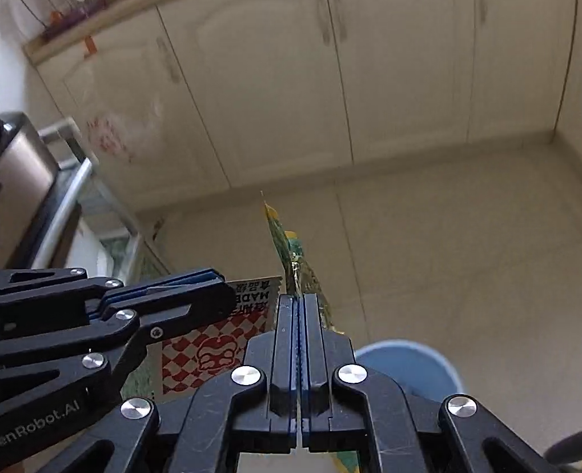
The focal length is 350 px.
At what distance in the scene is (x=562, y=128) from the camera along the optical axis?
103.5cm

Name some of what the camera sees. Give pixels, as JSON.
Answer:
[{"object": "round blue plastic bin", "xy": [411, 369]}, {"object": "thin red-and-white checked paper wrapper", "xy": [214, 349]}]

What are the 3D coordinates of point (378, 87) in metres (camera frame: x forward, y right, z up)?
(0.981, 0.265, 0.449)

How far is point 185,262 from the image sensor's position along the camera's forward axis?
1.177 metres

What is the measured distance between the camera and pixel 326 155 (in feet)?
3.851

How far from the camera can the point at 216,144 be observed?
109.9cm

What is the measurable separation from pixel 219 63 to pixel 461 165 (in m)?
0.915

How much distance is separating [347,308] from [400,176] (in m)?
0.552

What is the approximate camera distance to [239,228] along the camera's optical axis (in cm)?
122.8

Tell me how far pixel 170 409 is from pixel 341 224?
42.53 inches

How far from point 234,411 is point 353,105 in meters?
1.073

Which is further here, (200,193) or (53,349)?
(200,193)

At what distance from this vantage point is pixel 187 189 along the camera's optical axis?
1234 millimetres

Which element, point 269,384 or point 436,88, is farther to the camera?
point 436,88

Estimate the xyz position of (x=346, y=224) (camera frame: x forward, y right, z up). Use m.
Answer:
(1.134, 0.178, 0.039)

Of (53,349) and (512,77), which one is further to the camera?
(512,77)

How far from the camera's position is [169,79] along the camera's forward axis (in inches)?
35.34

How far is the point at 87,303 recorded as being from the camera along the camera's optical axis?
13.9 cm
